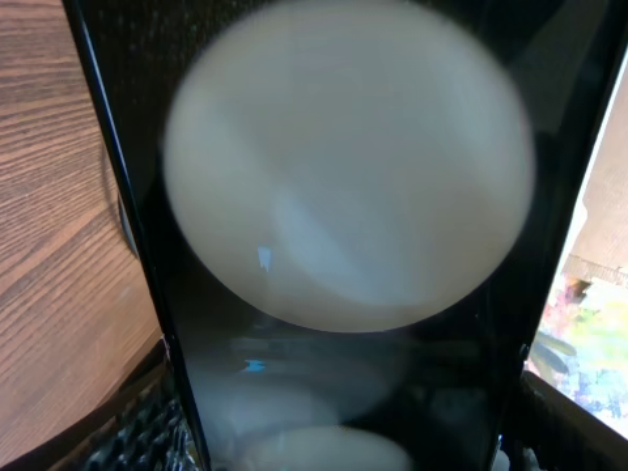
Operator: Camera distance of pixel x=399, y=418? In mm, please. Format: JSON
Robot: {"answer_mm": 90}
Operator: Let me know whether pixel x=597, y=356 is farther from the camera than 600 mm. Format: JSON
Robot: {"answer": true}
Operator: What's the camera depth reading for pixel x=334, y=156? In mm, please. Format: JSON
Robot: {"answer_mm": 63}
Operator: does pixel x=416, y=32 sit closer to the lens than pixel x=93, y=257 does
Format: JSON
Robot: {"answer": true}
